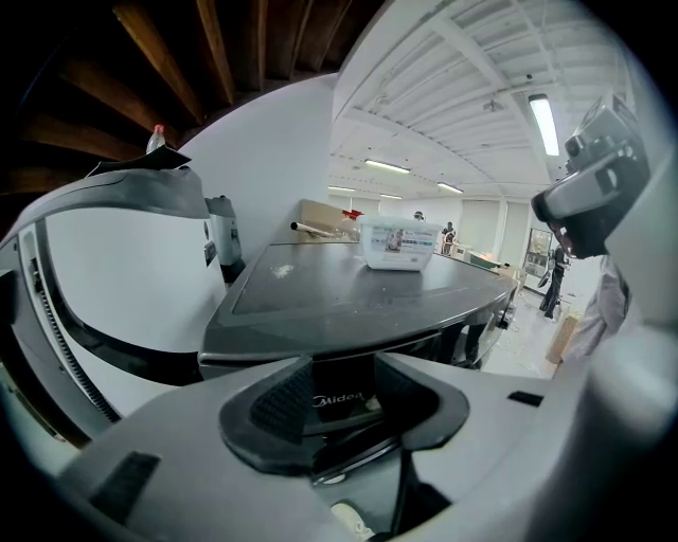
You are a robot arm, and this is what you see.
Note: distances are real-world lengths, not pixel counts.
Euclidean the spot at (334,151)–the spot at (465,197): 4.271 metres
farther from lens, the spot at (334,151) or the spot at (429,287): the spot at (334,151)
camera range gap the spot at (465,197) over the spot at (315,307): 3.923 metres
